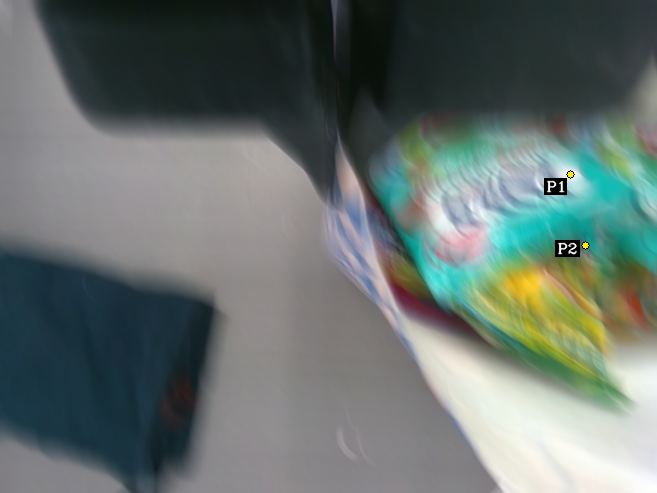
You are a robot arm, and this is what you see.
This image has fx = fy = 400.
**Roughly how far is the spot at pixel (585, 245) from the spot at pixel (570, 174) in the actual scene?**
46 millimeters

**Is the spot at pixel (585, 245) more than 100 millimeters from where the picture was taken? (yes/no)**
yes

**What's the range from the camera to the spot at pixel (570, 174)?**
237 millimeters

